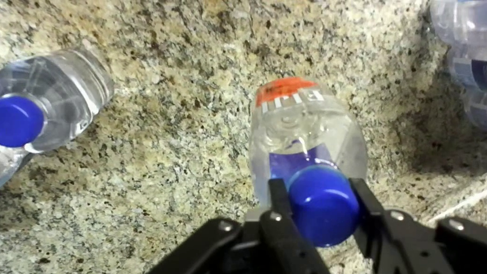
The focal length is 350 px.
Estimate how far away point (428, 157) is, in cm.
50.2
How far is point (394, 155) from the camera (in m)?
0.49
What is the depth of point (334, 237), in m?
0.15
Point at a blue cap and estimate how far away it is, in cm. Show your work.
Position in the image: (12, 119)
Endpoints: (12, 96), (12, 146)
Apparent size = 146 - 96 = 50 px
True size: about 3.1 cm
Distance = focal length * true size / apparent size = 350 * 3.1 / 50 = 21.7 cm
